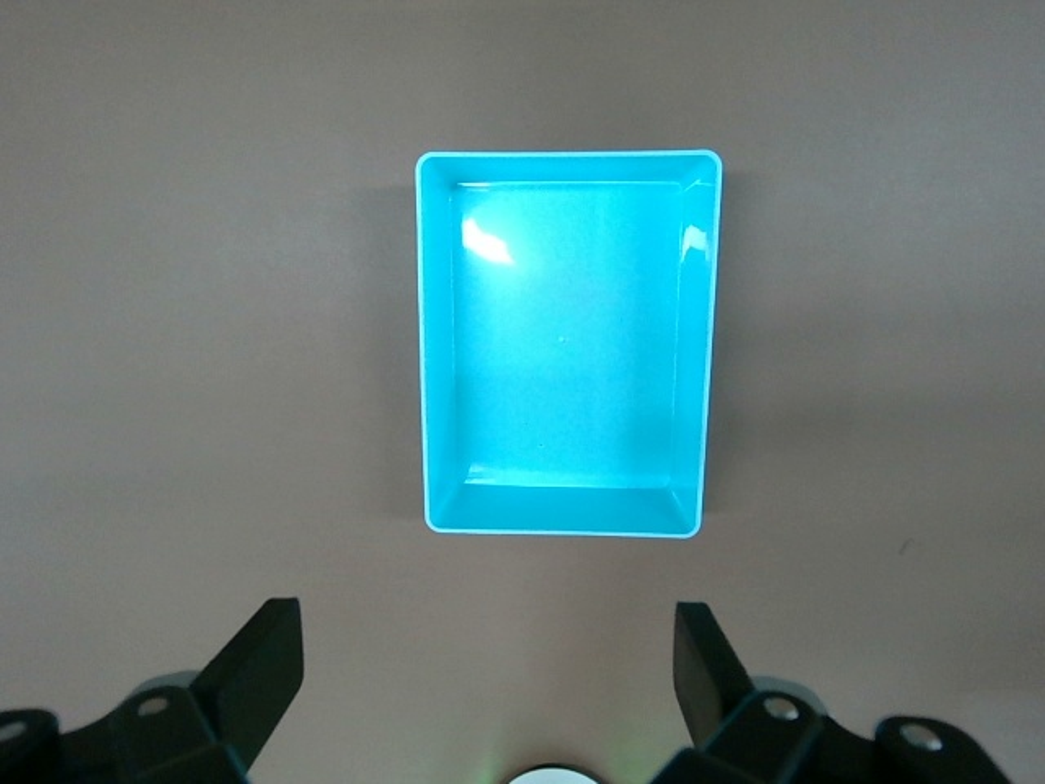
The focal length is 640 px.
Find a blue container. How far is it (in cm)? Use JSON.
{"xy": [567, 262], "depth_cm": 61.0}
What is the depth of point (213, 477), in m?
0.672
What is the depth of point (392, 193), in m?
0.605
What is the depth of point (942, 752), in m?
0.092
